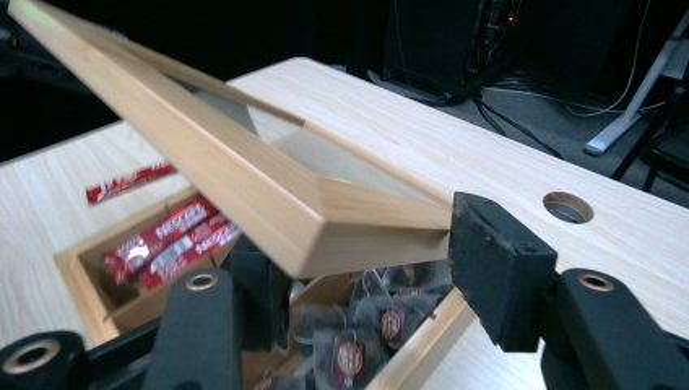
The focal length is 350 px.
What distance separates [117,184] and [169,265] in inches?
9.23

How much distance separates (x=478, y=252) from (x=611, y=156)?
1845mm

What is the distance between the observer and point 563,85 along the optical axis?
172.4cm

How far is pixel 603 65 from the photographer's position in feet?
4.945

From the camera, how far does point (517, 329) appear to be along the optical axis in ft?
0.236

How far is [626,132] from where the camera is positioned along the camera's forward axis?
167.1cm

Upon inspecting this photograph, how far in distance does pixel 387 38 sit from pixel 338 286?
5.950ft

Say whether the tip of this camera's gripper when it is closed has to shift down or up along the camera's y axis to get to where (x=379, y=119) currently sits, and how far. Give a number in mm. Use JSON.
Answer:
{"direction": "up", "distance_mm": 118}

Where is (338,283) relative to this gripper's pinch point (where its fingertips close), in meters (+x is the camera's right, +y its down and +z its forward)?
(-0.012, 0.055, 0.132)

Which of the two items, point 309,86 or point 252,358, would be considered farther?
point 309,86

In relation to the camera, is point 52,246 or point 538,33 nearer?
point 52,246

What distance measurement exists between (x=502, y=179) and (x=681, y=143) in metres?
0.782

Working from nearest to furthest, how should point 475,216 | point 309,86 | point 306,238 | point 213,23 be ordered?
point 306,238
point 475,216
point 309,86
point 213,23

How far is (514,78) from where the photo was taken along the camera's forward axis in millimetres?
2093

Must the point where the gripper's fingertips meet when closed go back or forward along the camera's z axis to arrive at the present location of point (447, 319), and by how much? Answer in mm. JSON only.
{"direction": "forward", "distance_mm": 96}

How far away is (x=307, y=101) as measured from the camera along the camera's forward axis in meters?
0.569

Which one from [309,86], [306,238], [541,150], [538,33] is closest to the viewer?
[306,238]

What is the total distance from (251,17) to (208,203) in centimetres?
129.3

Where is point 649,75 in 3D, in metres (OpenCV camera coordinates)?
(1.342, -0.524, 1.542)

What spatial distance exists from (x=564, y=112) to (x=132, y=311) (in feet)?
6.883

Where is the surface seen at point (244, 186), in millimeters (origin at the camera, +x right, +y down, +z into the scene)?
(-19, -2, 68)

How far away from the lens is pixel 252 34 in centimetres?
138.8

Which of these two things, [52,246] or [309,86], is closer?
[52,246]

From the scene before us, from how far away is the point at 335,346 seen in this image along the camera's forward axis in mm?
199

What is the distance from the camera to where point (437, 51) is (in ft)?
5.619

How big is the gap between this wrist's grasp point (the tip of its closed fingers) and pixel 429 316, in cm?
12.7

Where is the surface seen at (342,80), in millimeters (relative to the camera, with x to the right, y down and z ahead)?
(-3, -203, 626)
